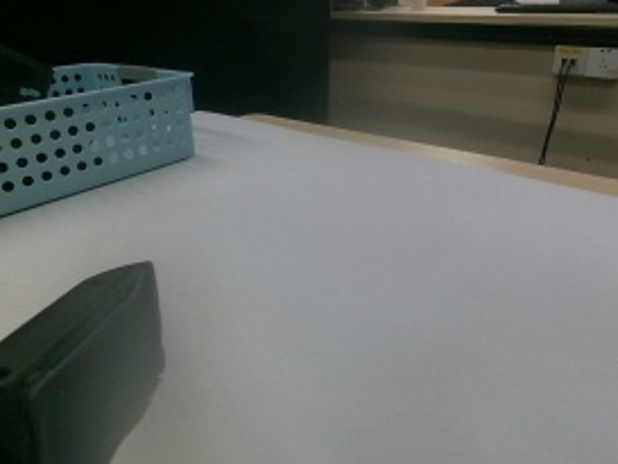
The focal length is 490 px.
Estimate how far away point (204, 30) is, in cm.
101.1
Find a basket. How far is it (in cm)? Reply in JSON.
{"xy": [10, 148], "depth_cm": 37.7}
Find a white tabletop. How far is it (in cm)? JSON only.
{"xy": [392, 293], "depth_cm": 28.5}
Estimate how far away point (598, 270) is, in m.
0.301
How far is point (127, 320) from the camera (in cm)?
7.7
